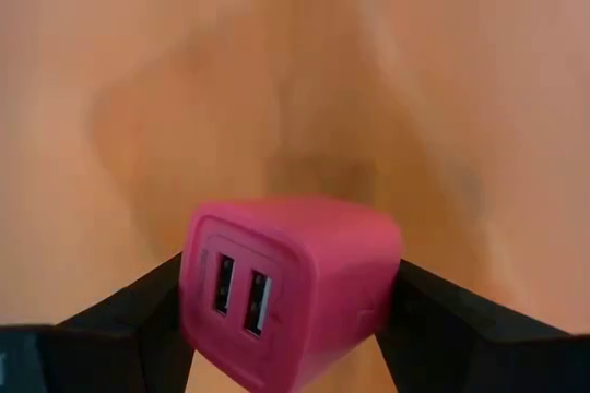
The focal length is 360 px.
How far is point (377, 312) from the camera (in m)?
0.085
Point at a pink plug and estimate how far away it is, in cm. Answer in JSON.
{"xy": [288, 268], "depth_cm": 6.9}
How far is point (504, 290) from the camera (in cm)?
13.1
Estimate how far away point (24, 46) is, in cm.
12.8
